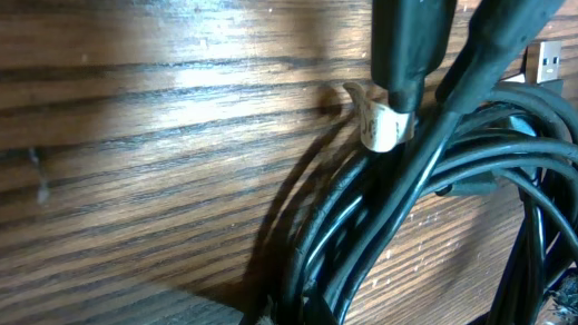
Operator: closest to cam between the surface at (90, 242) and the surface at (576, 164)?
Robot: The surface at (90, 242)
Operator: How far away does the surface at (136, 206) sit from the point where this was shot?
Robot: Approx. 6.9 cm
Operator: What depth would a depth sensor at the camera report for the surface at (335, 238)?
Robot: Approx. 8.8 cm
Operator: What's the depth of the surface at (518, 261) in this frame?
Robot: Approx. 12.8 cm
Operator: I want to know how far the surface at (263, 121) is from the camera.
Robot: Approx. 7.7 cm
Operator: what depth is the surface at (215, 1) at
Robot: Approx. 6.4 cm
Operator: how far the surface at (576, 164) from the surface at (335, 238)
Robot: Approx. 7.6 cm
